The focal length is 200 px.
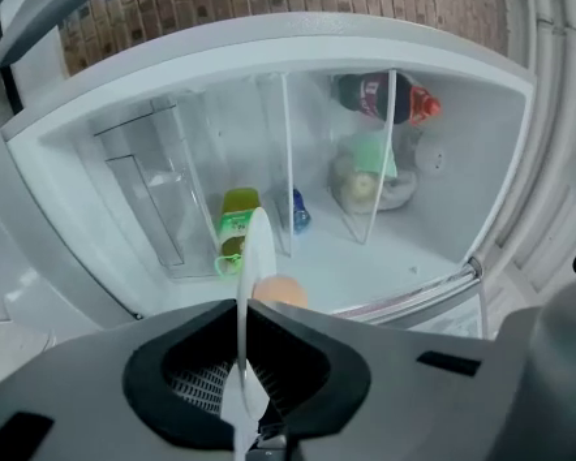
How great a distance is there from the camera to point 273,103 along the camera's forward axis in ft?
1.615

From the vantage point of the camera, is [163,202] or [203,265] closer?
[163,202]

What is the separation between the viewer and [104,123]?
0.593 ft

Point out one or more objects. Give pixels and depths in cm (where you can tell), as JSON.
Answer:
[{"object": "tan egg", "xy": [279, 292]}, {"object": "open white fridge", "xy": [87, 214], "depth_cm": 18.8}, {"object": "thin white round plate", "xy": [254, 250]}, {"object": "green plastic bottle", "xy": [237, 222], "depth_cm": 45.3}]

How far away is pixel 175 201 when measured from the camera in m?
0.314

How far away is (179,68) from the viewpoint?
10.5 cm

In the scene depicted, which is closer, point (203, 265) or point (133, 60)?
point (133, 60)

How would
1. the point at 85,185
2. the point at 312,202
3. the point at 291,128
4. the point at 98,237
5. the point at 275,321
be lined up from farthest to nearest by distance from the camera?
the point at 312,202 → the point at 291,128 → the point at 98,237 → the point at 85,185 → the point at 275,321

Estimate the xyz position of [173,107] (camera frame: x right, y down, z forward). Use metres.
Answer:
(-0.160, -0.179, 0.219)

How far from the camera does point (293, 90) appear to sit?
0.482 m

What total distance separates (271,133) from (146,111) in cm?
40.4

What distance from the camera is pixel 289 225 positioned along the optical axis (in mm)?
435

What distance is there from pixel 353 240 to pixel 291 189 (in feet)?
0.870

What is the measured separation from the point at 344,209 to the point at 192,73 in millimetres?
569

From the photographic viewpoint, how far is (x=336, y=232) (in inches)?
22.35

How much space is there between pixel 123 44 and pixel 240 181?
0.636m

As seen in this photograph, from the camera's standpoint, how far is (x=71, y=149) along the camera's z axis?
14.7 cm

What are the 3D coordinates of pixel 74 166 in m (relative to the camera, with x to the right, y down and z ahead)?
(-0.282, -0.081, 0.158)
